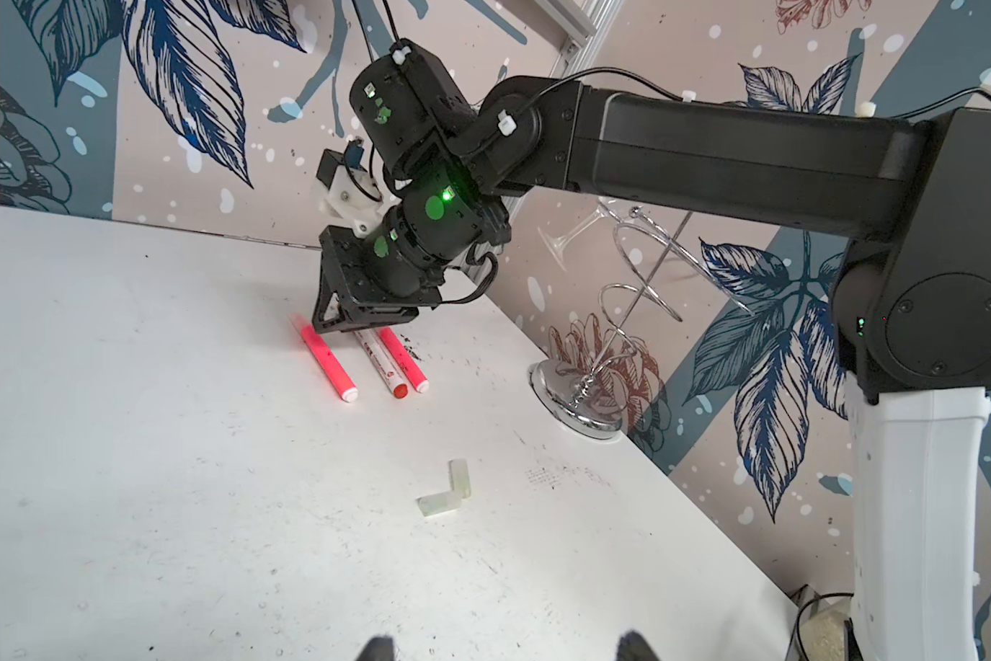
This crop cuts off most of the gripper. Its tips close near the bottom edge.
Prompt: What is the depth value of the slim pink-red plastic marker @ (339,373) (centimeters)?
Response: 47.2

Prompt: Please report the left/right offset of the slim pink-red plastic marker @ (339,373) from the gripper. Report lengths in centimeters. Use signs: + is right.
Response: -15.2

